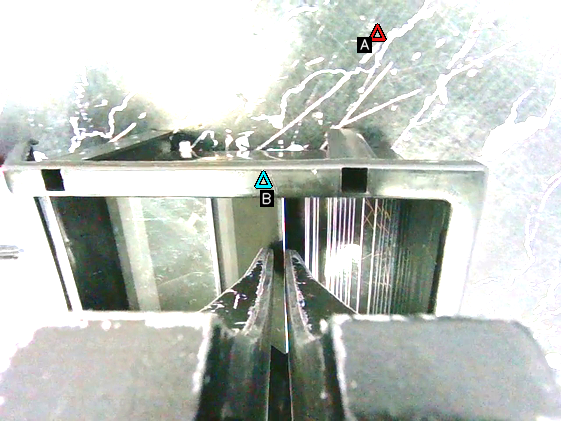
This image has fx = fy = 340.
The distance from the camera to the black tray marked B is 9.9 cm.
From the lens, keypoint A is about 14.8 cm away.
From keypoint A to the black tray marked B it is 9.6 cm.
